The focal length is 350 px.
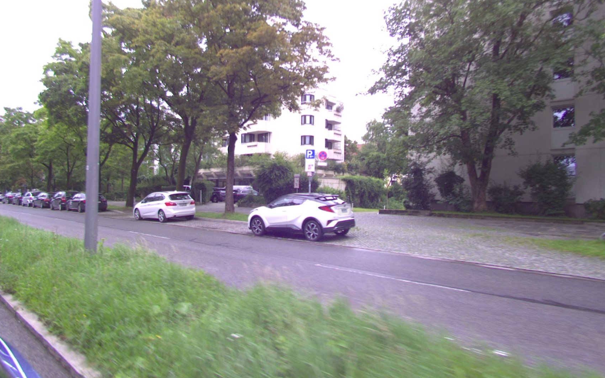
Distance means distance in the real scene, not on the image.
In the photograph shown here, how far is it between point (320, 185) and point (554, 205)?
1452 cm

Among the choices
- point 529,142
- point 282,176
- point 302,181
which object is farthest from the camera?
point 282,176

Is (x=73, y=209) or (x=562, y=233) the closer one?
(x=562, y=233)

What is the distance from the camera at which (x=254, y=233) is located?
13204 millimetres

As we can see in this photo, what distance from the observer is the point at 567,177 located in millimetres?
17118

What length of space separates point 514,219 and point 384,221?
5.89 m

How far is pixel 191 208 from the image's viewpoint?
61.1 ft

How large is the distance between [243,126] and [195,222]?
5482 millimetres

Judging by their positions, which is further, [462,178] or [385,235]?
[462,178]

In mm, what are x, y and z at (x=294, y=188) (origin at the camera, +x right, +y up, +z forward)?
(-630, 65, 26697)

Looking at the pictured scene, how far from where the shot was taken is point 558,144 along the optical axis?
19805 millimetres

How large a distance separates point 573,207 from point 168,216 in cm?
2034

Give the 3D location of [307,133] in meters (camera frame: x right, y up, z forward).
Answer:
(0.62, 7.55, 49.28)

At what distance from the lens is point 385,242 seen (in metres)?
11.1

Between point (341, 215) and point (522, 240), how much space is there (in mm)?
5406

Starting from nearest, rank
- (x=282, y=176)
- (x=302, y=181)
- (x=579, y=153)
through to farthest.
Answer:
(x=579, y=153) < (x=302, y=181) < (x=282, y=176)

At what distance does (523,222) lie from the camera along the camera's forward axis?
1595 centimetres

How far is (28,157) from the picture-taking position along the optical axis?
42.2 meters

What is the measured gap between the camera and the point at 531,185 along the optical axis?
60.1 feet

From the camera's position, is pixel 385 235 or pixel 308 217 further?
pixel 385 235

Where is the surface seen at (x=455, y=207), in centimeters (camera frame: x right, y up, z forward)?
(987, -118, 2320)

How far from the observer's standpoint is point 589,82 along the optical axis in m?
16.9

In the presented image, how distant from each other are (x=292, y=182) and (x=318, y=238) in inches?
617
